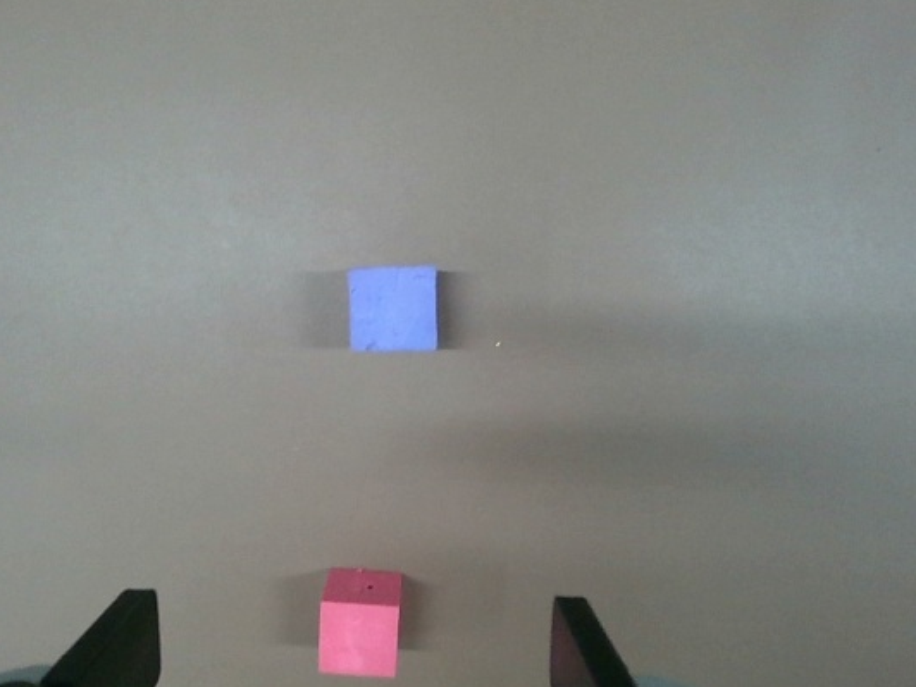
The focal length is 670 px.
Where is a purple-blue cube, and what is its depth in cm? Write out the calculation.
Position in the image: (393, 310)
Opposite edges: (350, 309), (436, 309)
Size in pixels = 436 − 350 = 86 px
Physical size ≈ 6.1 cm
Distance = focal length × physical size ÷ size in pixels = 670 × 6.1 ÷ 86 = 47.5 cm
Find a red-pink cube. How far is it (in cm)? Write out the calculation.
Position in the image: (360, 625)
Opposite edges: (356, 675), (363, 568)
Size in pixels = √((363 − 356)² + (675 − 568)²) = 107 px
Physical size ≈ 8.2 cm
Distance = focal length × physical size ÷ size in pixels = 670 × 8.2 ÷ 107 = 51.3 cm
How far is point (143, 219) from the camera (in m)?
0.52
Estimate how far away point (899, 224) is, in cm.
51.2
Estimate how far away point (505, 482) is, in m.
0.55
